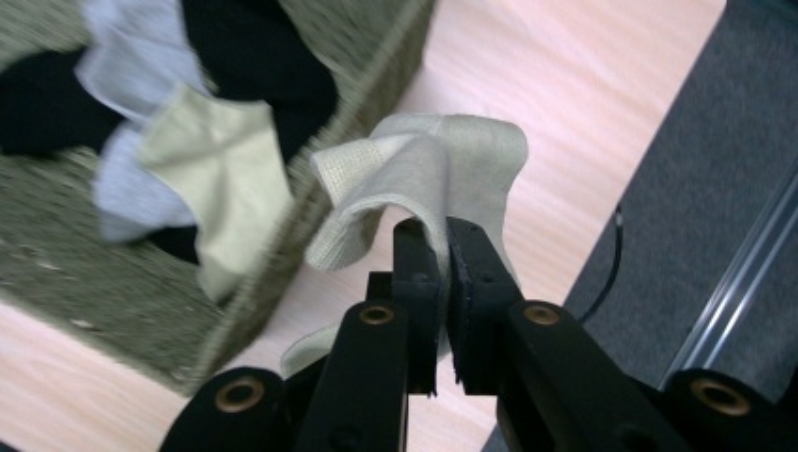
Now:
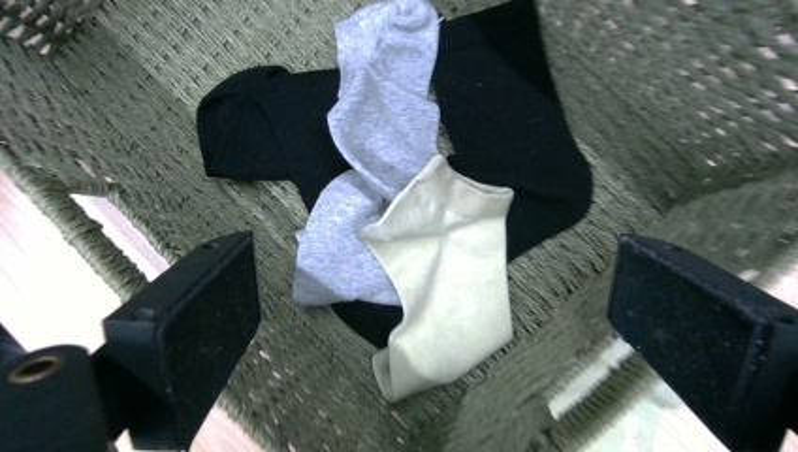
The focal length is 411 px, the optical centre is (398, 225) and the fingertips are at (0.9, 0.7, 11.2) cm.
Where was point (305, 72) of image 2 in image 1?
[77, 51]
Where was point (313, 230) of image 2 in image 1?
[104, 175]
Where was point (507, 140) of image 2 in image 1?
[255, 65]
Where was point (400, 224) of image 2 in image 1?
[166, 146]
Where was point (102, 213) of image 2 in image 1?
out of view
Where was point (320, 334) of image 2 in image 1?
[152, 270]
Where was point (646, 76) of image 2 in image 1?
out of view
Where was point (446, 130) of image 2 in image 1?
[209, 71]
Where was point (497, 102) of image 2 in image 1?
[241, 37]
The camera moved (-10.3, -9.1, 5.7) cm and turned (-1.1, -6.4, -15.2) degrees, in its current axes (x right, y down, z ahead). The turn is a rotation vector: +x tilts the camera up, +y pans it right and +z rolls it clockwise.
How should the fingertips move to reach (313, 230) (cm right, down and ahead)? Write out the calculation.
Match in image 1: (104, 175)
Lens distortion: small
Corrected for the turn = (104, 175) rotated by (1.1, 6.4, 15.2) degrees = (189, 106)
Shift in x = 189 - 313 = -124 px
Pixels from centre = 189 - 398 = -209 px
Depth = (focal length * move right - pixels from centre * move ahead) / shift = (411 * (-10.3) - (-209) * 5.7) / (-124) = (-4233.3 - (-1191.3)) / (-124) = -3042 / (-124) = 24.5 cm
Right of the camera = (x - centre x) * depth / focal length = (313 - 398) * 24.5 / 411 = -5.1 cm
Down from the camera = (y - centre y) * depth / focal length = (230 - 225) * 24.5 / 411 = 0.3 cm
Offset = (right, down, depth) - fingertips = (-5.1, 0.3, 24.5) - (0.9, 0.7, 11.2) = (-6.0, -0.4, 13.3) cm
Between the fingers? no
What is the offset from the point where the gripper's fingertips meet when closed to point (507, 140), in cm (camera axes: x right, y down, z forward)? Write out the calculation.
Match in image 1: (255, 65)
Lens distortion: small
Corrected for the turn = (255, 65) rotated by (1.1, 6.4, 15.2) degrees = (350, 35)
Shift in x = 350 - 507 = -157 px
Pixels from centre = 350 - 398 = -48 px
Depth = (focal length * move right - pixels from centre * move ahead) / shift = (411 * (-10.3) - (-48) * 5.7) / (-157) = (-4233.3 - (-273.6)) / (-157) = -3959.7 / (-157) = 25.2 cm
Right of the camera = (x - centre x) * depth / focal length = (507 - 398) * 25.2 / 411 = 6.7 cm
Down from the camera = (y - centre y) * depth / focal length = (140 - 225) * 25.2 / 411 = -5.2 cm
Offset = (right, down, depth) - fingertips = (6.7, -5.2, 25.2) - (0.9, 0.7, 11.2) = (5.8, -5.9, 14.0) cm
Between the fingers? no
